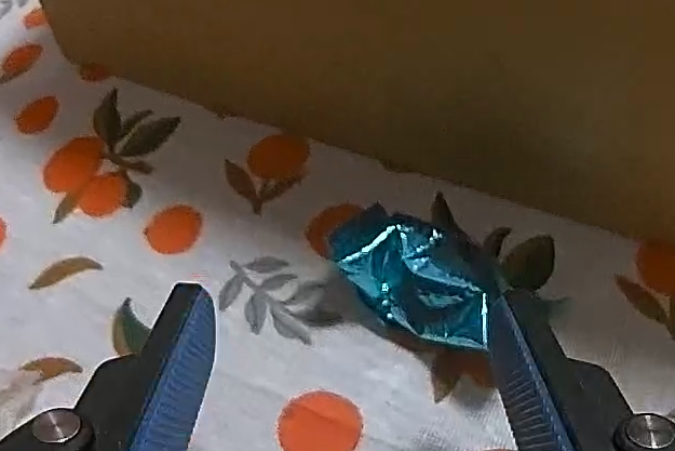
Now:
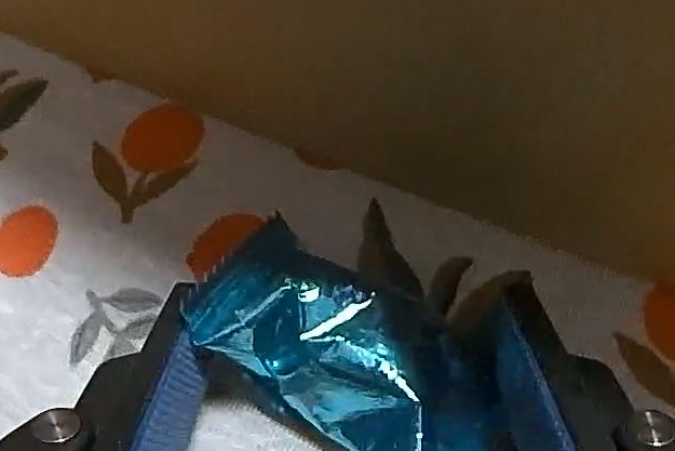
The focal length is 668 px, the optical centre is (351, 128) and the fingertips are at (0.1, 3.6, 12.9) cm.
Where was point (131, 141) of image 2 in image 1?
[254, 158]
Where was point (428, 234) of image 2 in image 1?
[479, 213]
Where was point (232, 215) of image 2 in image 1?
[338, 205]
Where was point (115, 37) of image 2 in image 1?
[230, 86]
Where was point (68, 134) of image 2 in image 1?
[202, 155]
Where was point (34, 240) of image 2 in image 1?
[182, 228]
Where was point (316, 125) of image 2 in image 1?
[394, 144]
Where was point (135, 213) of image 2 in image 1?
[263, 207]
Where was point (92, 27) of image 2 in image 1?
[211, 79]
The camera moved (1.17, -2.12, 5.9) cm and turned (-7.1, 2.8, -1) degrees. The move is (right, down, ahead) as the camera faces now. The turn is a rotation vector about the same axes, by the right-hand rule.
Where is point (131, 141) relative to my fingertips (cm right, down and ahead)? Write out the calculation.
Same point in image 1: (254, 158)
Lens distortion: too large to triangulate
Estimated depth ≈ 15.9 cm
Right of the camera ≈ -5.5 cm
Down from the camera ≈ 0.3 cm
From the fingertips = (right, down, depth) - fingertips = (-5.5, 0.3, 15.9) - (0.1, 3.6, 12.9) = (-5.6, -3.3, 3.0) cm
Would the fingertips close on that exact spot? no
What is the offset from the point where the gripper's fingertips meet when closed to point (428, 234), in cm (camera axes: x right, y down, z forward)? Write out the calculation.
Same point in image 1: (479, 213)
Lens distortion: small
With the camera's turn undone = (479, 213) rotated by (7.1, -2.8, 1) degrees = (444, 131)
Shift in y = 131 - 234 = -103 px
Pixels from centre = 131 - 128 = 3 px
Depth = (focal length * move down - pixels from centre * move ahead) / shift = (668 * (-2.12) - 3 * 5.9) / (-103) = (-1416.16 - 17.7) / (-103) = -1433.86 / (-103) = 13.9 cm
Right of the camera = (x - centre x) * depth / focal length = (428 - 351) * 13.9 / 668 = 1.6 cm
Down from the camera = (y - centre y) * depth / focal length = (234 - 128) * 13.9 / 668 = 2.2 cm
From the fingertips = (right, down, depth) - fingertips = (1.6, 2.2, 13.9) - (0.1, 3.6, 12.9) = (1.5, -1.4, 1.0) cm
Would the fingertips close on that exact spot? maybe
